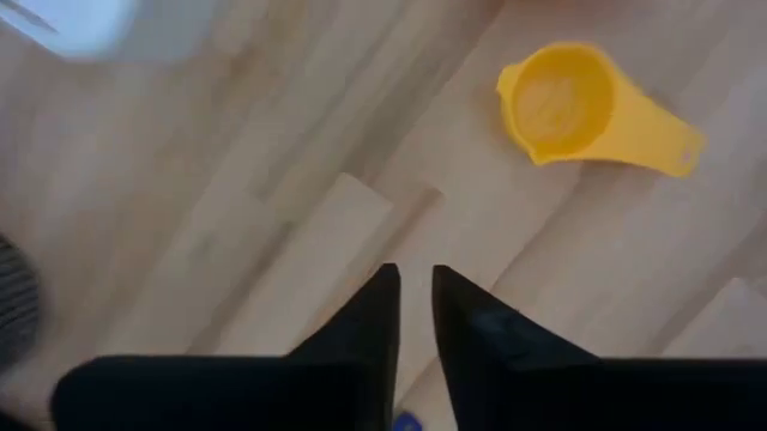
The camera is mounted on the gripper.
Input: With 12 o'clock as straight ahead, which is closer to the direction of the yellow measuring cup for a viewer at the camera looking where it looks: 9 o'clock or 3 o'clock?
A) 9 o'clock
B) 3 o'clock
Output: B
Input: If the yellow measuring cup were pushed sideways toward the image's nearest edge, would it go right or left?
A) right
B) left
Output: A
